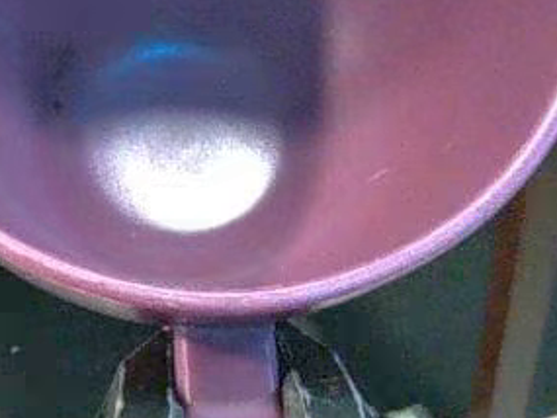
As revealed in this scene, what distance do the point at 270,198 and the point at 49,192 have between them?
0.040 metres

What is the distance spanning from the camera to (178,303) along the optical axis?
0.236 ft

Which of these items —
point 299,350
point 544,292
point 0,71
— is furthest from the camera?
point 544,292

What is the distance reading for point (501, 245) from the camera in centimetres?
74.0

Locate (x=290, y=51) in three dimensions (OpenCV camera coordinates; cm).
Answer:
(0.2, -2.9, 14.9)

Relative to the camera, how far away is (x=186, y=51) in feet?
0.500

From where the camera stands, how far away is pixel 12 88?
0.130 metres

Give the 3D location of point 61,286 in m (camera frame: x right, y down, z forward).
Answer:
(-0.020, 0.007, 0.071)

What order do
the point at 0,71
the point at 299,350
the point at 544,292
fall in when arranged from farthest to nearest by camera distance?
the point at 544,292
the point at 0,71
the point at 299,350

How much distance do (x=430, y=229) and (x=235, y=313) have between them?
0.020 m

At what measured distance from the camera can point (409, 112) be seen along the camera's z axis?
0.420 ft

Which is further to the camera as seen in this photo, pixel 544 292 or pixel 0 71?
pixel 544 292

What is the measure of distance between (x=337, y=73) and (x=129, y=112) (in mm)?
38

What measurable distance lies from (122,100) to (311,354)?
75 mm

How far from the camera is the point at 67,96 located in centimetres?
14.3

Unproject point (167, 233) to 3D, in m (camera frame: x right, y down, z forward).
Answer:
(-0.020, 0.004, 0.141)

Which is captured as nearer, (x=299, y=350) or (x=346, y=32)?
(x=299, y=350)

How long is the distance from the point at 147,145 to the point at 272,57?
2.8 cm

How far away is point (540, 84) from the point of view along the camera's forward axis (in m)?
0.087

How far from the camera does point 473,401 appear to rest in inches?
33.28

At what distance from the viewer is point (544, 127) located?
0.080 metres
